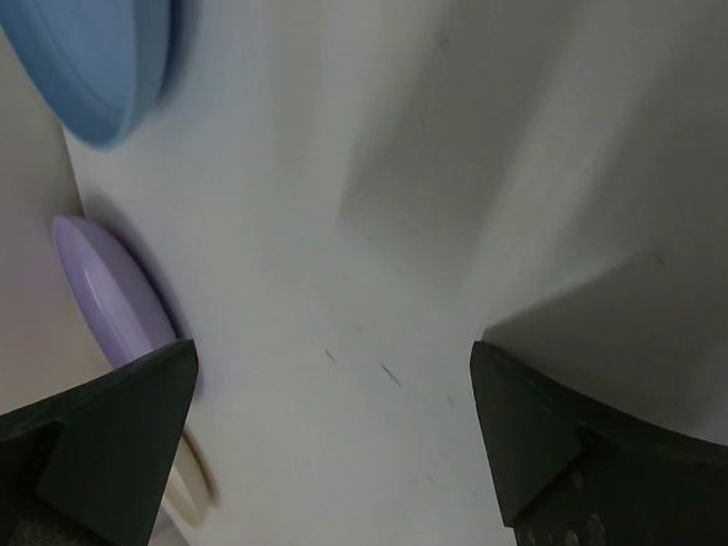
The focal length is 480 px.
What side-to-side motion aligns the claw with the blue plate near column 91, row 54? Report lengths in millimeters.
Left: 141 millimeters.
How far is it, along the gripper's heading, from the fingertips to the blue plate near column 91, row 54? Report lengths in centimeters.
19.1 centimeters.
